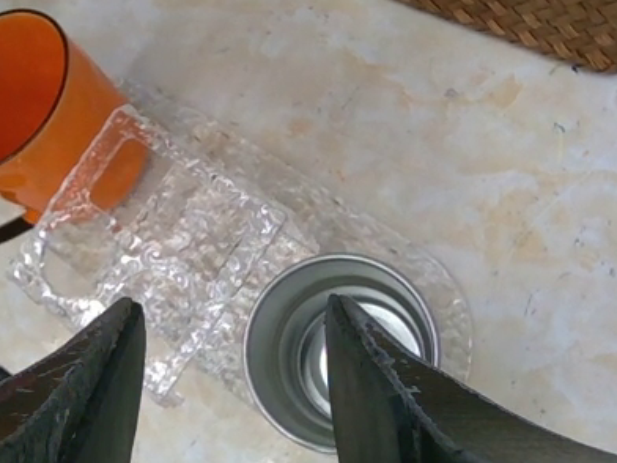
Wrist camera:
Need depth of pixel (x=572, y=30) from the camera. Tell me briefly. Along the camera's viewing axis, pixel (x=572, y=30) is 340 millimetres out.
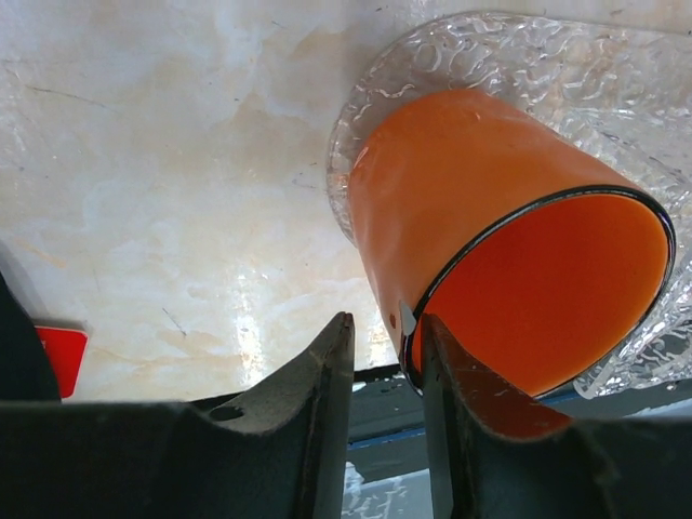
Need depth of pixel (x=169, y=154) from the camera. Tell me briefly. Along the camera's viewing axis, pixel (x=169, y=154) is 171 millimetres out.
